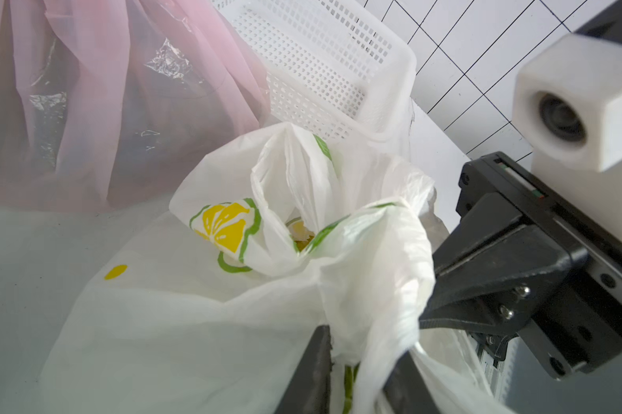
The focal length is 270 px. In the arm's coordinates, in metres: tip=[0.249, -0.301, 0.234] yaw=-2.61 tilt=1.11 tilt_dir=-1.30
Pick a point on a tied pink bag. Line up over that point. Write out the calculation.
Tied pink bag: at (109, 79)
Where the gripper would land: (346, 334)
Error right in the image ≈ -0.141 m
Error up in the image ≈ 0.145 m
Image right, in the arm's axes = (cos(yaw), sin(yaw)) = (cos(-2.61), sin(-2.61)) = (-0.862, -0.507)
Image up, in the arm's axes = (-sin(yaw), cos(yaw)) = (0.507, -0.862)
Move = error right · image right + error up · image up = -0.141 · (-0.862, -0.507) + 0.145 · (0.507, -0.862) = (0.195, -0.054) m
Target = tip + move = (0.249, -0.301) + (0.195, -0.054) = (0.444, -0.355) m
Length of the move = √(0.195² + (-0.054)²) = 0.202 m
Lined up to begin with (within 0.02 m)? 0.202 ≥ 0.02, so no
